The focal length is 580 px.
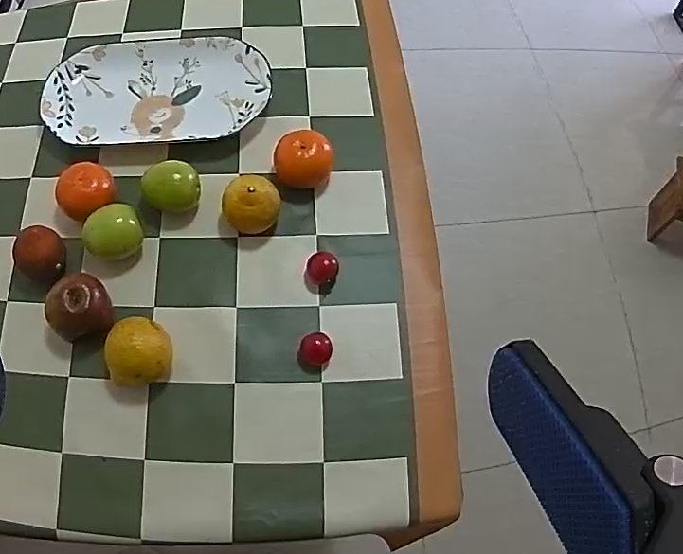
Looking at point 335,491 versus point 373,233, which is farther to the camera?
point 373,233

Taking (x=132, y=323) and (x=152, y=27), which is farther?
(x=152, y=27)

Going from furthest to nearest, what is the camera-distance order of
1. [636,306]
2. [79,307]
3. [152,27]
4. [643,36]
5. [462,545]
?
[643,36] → [636,306] → [462,545] → [152,27] → [79,307]

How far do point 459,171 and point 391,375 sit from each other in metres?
1.068

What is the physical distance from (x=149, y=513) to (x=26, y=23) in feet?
2.193

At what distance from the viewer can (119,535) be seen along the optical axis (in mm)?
468

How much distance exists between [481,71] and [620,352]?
2.998ft

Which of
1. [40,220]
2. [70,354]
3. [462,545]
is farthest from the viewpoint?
[462,545]

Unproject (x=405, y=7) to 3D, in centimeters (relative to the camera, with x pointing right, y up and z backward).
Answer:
(23.3, 86.4, -175.6)

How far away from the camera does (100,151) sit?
0.614 meters

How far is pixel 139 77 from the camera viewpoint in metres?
0.650

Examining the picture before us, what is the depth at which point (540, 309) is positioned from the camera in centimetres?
138.4

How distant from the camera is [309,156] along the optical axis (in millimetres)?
584

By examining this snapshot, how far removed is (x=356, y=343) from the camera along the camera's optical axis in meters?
0.559

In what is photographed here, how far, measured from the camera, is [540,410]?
10.3cm

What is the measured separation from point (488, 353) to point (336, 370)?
2.830 ft

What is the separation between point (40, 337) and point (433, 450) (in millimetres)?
395

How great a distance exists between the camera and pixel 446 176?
1.509m

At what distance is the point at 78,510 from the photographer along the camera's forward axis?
47.1 cm

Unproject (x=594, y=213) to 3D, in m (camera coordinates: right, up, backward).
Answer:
(0.704, 0.149, -1.507)

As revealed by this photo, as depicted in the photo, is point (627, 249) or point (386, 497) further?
point (627, 249)

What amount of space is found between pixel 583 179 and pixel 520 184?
0.206m

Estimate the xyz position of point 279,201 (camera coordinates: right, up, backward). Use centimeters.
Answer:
(-6.5, 8.0, -61.0)
